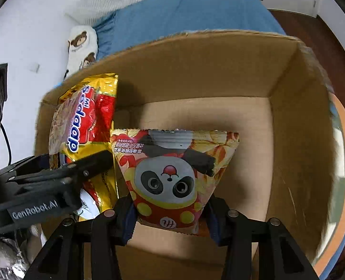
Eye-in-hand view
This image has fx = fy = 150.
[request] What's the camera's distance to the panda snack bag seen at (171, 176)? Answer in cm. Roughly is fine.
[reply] The camera is 7 centimetres from the panda snack bag seen at (171, 176).
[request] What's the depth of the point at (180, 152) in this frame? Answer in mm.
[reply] Estimated at 71 millimetres.
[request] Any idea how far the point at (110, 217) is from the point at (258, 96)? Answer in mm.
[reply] 183 millimetres or so.
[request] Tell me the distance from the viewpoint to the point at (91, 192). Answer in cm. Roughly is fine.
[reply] I'd say 12 centimetres.
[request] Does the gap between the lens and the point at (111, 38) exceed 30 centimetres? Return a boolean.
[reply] True
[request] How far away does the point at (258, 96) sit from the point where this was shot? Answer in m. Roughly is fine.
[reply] Roughly 0.15 metres.
